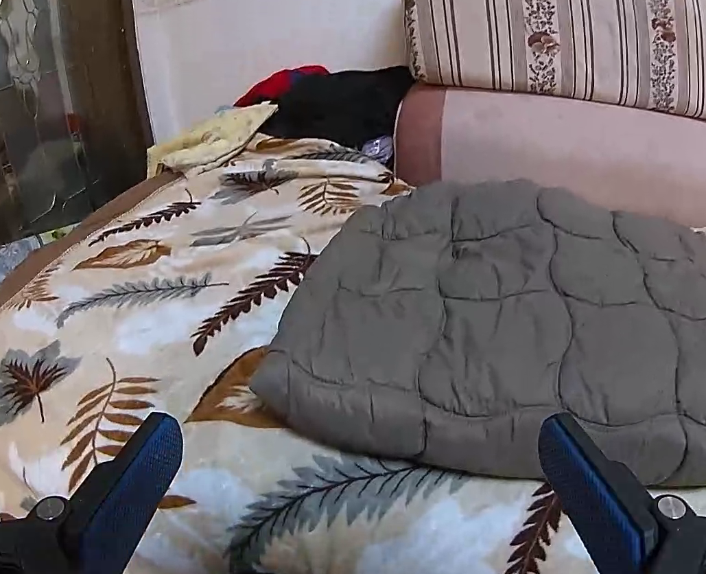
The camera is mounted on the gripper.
**Question:** I'm checking: the surface at (191, 69) further than 2000 mm from the camera?
(A) Yes
(B) No
**Answer:** (B) No

**Question:** What's the depth of the surface at (63, 53) in this frame?
(A) 837 mm
(B) 486 mm
**Answer:** (A) 837 mm

**Question:** Which one is less deep in the scene, the surface at (215, 12) or the surface at (538, 215)?
(A) the surface at (215, 12)
(B) the surface at (538, 215)
**Answer:** (B) the surface at (538, 215)

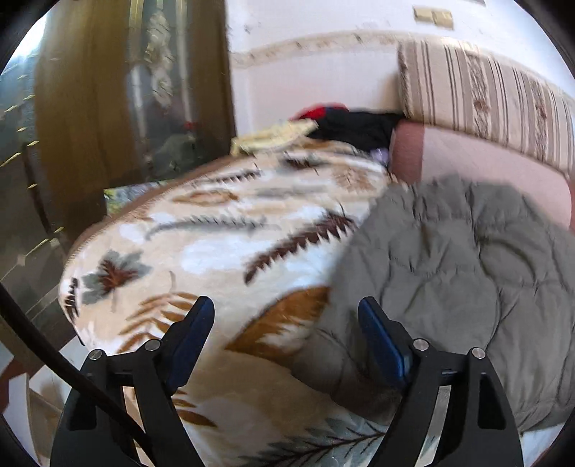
**Question:** I'm checking: the surface at (193, 223) further than 800 mm from the camera?
(A) No
(B) Yes
**Answer:** (A) No

**Question:** What's the depth of the surface at (295, 419) in this frame?
(A) 126 mm
(B) 311 mm
(C) 490 mm
(D) 198 mm
**Answer:** (A) 126 mm

**Question:** Which one is less deep in the scene, the surface at (348, 204) or the surface at (168, 269)?
(A) the surface at (168, 269)
(B) the surface at (348, 204)
**Answer:** (A) the surface at (168, 269)

